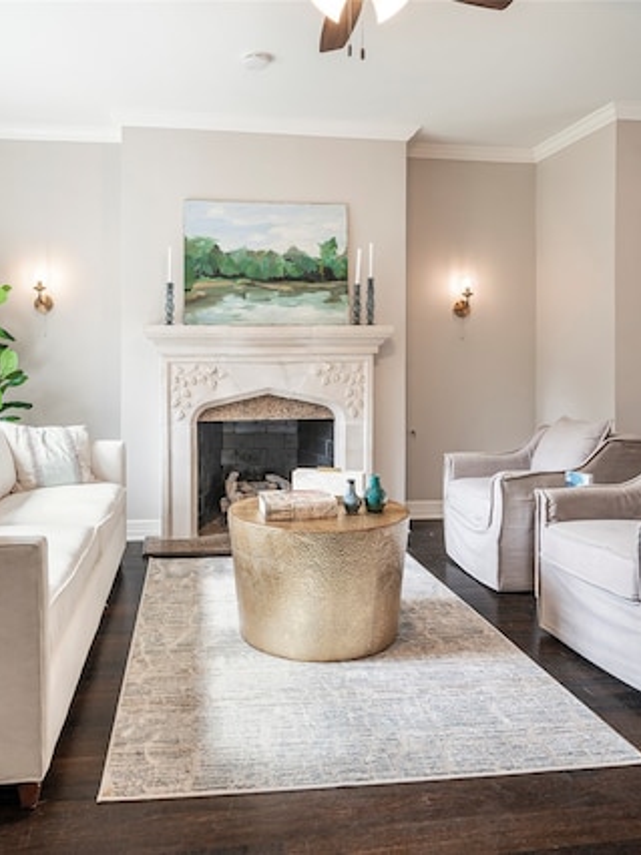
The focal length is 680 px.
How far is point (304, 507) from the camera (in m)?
2.80
